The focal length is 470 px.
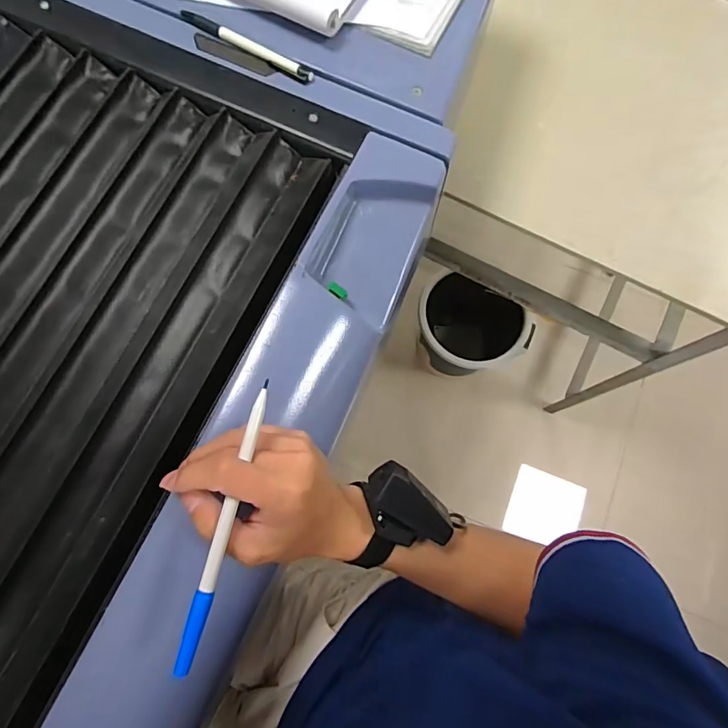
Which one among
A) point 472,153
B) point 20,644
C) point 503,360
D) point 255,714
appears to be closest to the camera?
point 20,644

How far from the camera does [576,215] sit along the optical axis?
2.153 feet

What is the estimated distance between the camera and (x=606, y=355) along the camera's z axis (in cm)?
121.7

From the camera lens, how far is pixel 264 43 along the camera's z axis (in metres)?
0.428

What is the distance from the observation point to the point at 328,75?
1.394 feet

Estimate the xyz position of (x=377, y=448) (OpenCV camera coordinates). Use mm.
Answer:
(34, 205, 1139)

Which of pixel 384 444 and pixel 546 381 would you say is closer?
pixel 384 444

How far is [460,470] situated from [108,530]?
3.301 feet

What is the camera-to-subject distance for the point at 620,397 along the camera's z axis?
1.289 meters

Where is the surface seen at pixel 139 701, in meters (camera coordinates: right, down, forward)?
(-0.150, 0.226, 0.315)

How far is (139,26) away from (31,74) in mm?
108

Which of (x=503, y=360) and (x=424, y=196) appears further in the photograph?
(x=503, y=360)

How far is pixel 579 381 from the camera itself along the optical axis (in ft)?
3.875

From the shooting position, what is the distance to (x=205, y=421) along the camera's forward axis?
353mm

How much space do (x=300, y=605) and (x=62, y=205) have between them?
45.3cm

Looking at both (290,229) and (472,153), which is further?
(472,153)

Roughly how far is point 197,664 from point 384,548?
15.5 cm

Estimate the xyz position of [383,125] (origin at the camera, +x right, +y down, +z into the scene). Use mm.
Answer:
(18, -211, 417)

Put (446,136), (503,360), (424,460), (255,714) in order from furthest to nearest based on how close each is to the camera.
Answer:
1. (424,460)
2. (503,360)
3. (255,714)
4. (446,136)

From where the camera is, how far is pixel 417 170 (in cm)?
41.2

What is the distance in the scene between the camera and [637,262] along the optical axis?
628 mm

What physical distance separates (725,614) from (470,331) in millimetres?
1175

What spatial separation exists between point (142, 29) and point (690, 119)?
752 millimetres
